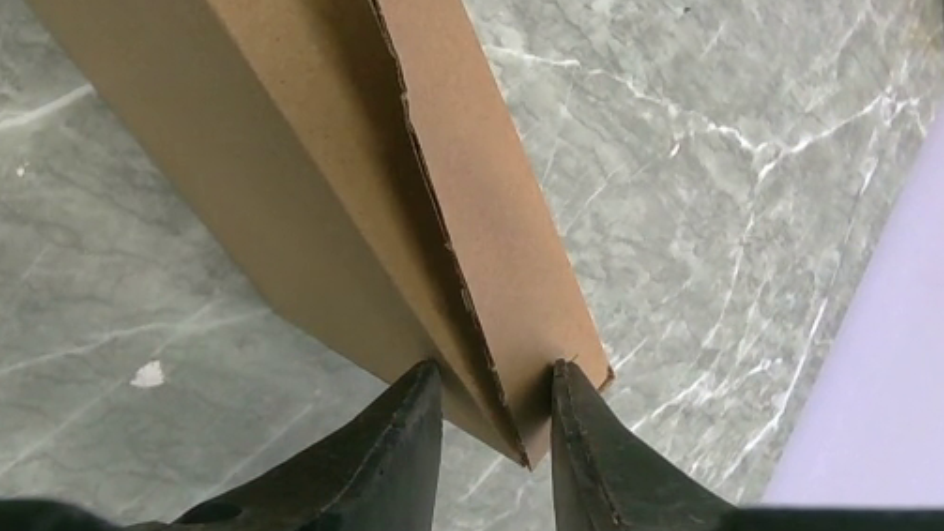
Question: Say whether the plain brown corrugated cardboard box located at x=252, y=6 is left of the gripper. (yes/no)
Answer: yes

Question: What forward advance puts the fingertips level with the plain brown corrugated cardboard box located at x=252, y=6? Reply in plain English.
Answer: Roughly 1.5 centimetres ahead of the tips.

